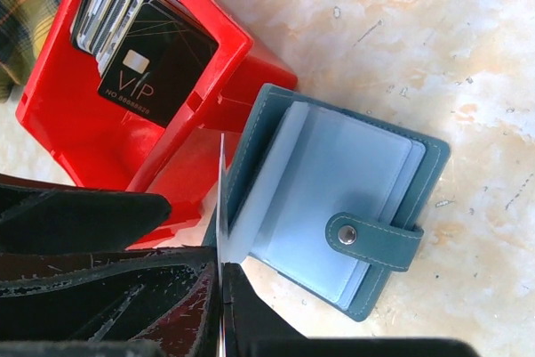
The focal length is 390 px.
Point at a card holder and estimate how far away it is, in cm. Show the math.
Position in the image: (333, 174)
Endpoints: (298, 283), (355, 112)
Span in the image = sqrt((355 - 298)^2 + (283 - 112)^2) = 180 px
Physical span: about 9.0 cm
Distance from the camera = focal length * physical span / span in the image = 390 * 9.0 / 180 = 19.5 cm
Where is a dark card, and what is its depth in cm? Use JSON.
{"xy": [165, 49], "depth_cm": 19.0}
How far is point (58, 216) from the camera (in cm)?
16.1
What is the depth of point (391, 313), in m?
0.207
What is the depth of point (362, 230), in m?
0.172
